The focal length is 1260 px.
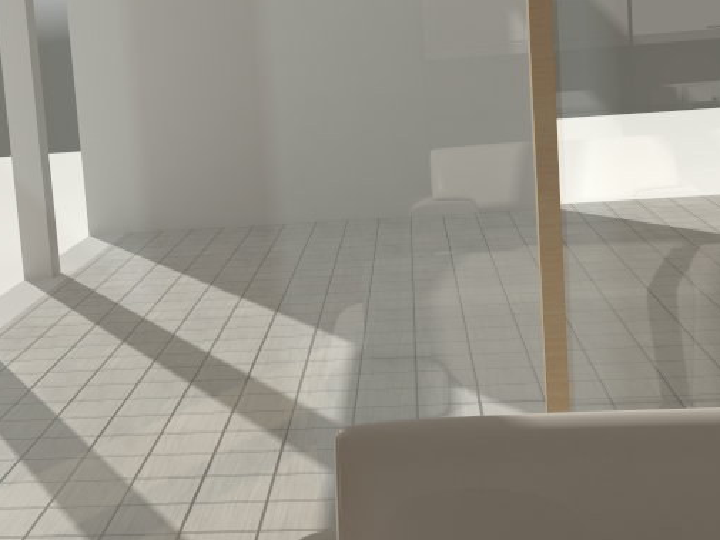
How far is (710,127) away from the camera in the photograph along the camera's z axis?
2.84 meters

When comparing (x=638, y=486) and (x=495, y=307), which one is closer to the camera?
(x=638, y=486)

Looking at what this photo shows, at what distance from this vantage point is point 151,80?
9.46 ft

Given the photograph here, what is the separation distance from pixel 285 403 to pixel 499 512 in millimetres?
990

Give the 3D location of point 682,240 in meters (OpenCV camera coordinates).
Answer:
(0.71, -0.07, 2.89)

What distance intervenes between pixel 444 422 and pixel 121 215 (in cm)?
110

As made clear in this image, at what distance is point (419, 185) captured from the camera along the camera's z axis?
9.54 feet

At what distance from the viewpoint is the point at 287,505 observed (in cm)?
307

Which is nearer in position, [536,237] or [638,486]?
[638,486]

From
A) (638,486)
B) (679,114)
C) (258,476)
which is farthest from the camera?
(258,476)

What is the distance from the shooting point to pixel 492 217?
115 inches

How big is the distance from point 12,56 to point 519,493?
5.16ft

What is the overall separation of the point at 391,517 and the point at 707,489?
507 mm

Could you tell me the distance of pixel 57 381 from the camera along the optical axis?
3.03 meters

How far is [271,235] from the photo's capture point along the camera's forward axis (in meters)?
2.94

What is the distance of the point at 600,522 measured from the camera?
2.11m

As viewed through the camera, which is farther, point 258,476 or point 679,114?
point 258,476

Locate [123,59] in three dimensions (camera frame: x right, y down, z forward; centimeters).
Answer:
(-55, -49, 287)

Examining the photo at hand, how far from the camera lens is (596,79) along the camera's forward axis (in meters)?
2.82

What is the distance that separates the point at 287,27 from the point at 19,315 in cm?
95

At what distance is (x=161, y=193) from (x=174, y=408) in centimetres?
52

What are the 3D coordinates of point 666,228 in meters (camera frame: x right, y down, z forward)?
(0.68, -0.09, 2.88)

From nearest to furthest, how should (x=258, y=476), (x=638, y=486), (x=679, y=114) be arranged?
(x=638, y=486) → (x=679, y=114) → (x=258, y=476)
